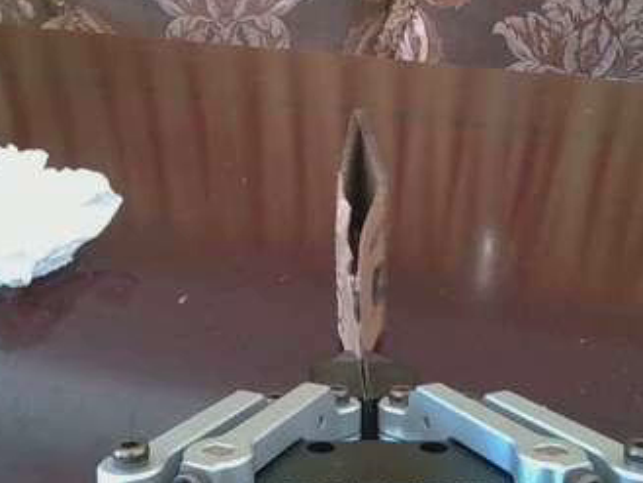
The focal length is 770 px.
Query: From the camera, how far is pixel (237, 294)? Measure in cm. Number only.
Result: 28.4
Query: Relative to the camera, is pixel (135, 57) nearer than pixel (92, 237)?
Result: no
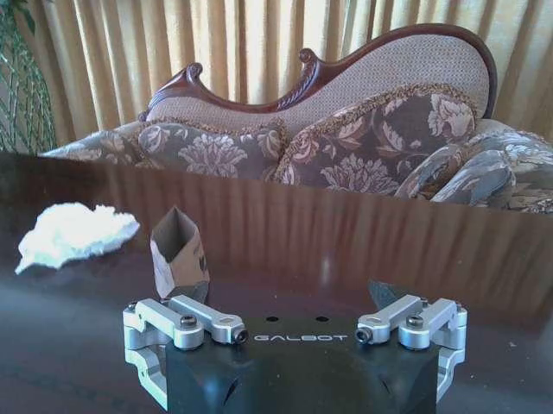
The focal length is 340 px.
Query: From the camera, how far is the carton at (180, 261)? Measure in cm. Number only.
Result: 28.4
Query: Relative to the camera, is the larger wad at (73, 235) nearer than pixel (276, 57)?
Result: yes
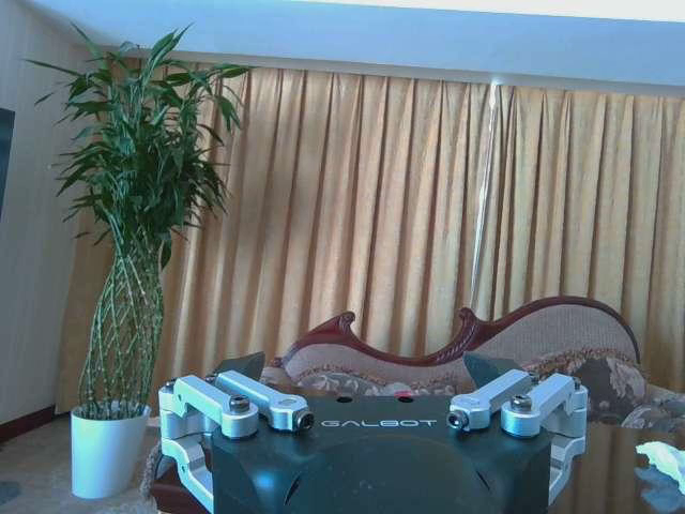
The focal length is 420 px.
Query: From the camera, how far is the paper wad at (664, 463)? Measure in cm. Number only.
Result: 57.4
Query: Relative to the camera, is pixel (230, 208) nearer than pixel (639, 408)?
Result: no
